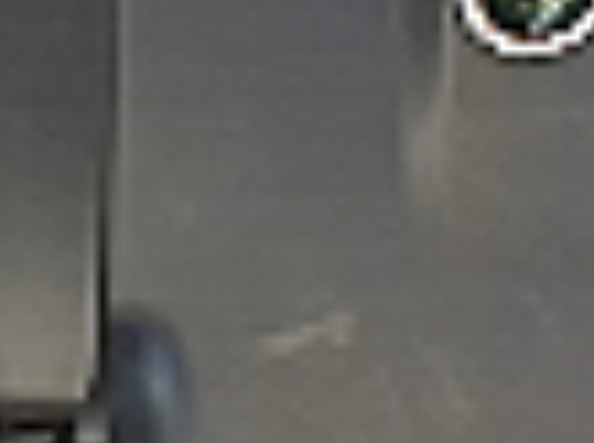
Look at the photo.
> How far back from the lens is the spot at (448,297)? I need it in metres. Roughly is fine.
0.40 m
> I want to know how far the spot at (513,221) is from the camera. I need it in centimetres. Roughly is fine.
41 cm
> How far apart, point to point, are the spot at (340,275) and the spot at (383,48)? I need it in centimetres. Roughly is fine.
9 cm
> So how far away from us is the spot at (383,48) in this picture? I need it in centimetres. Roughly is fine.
42 cm
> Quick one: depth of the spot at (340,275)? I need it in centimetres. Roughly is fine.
40 cm
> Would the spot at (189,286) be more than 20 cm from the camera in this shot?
yes
